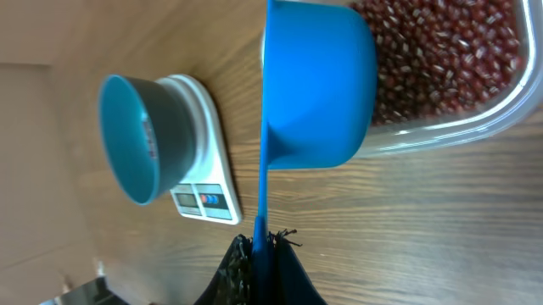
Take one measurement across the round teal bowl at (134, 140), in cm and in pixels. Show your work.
Real size ~ 13.5 cm
Edge pixels: (131, 78), (164, 191)
Apparent size = sqrt((164 - 131)**2 + (191 - 78)**2) = 118 px
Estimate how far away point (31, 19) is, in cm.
63.1
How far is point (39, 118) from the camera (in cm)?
91.3
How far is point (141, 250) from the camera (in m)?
0.678
